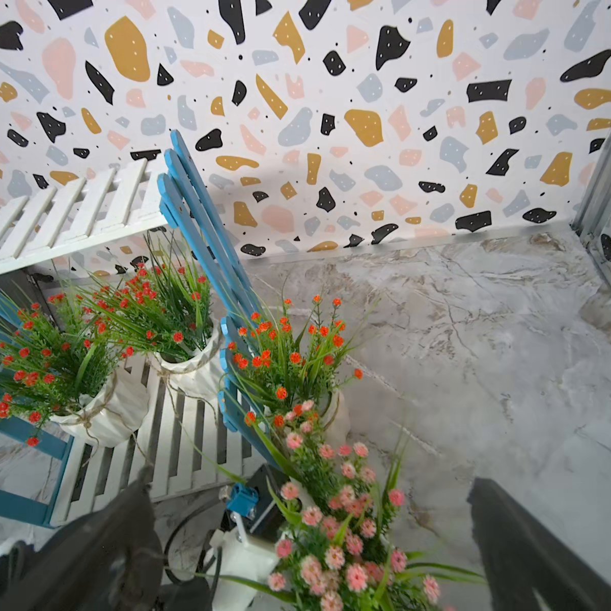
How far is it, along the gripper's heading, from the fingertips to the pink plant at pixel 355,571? Roughly 0.040 m ahead of the tips.
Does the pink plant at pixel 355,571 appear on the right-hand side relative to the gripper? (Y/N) Y
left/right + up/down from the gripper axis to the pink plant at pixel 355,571 Shift 0.022 m to the right and 0.111 m down.
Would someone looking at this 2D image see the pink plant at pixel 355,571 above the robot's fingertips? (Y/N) N.
